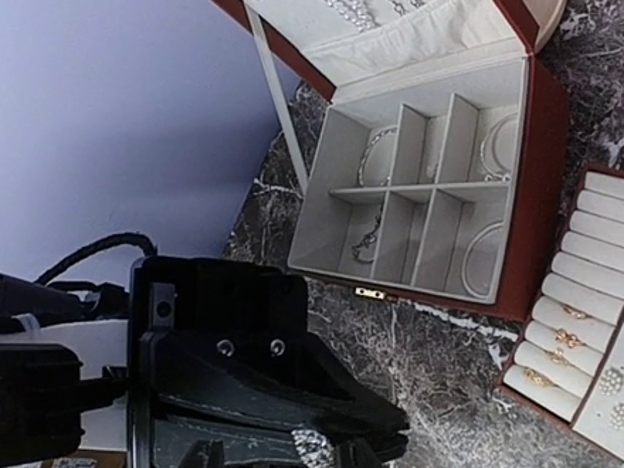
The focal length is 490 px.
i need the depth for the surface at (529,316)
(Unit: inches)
11.3 inches
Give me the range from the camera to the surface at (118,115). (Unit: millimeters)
618 millimeters
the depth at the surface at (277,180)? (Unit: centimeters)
63.9 centimeters
